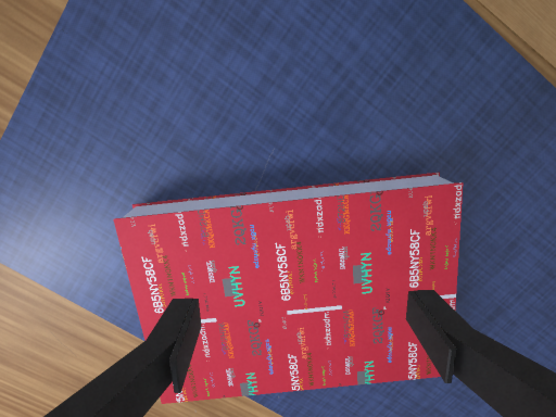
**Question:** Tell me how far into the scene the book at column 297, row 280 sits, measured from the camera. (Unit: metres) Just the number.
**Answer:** 0.208

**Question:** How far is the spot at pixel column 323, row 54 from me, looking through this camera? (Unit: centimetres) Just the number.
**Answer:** 19.8

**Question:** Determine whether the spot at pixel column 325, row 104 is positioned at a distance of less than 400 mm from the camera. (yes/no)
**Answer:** Yes.

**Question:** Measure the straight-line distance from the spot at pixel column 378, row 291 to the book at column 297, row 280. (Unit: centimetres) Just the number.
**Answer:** 5.0

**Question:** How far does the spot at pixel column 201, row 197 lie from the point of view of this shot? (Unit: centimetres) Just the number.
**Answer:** 22.1

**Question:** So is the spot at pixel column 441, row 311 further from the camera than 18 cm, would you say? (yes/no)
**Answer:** No.

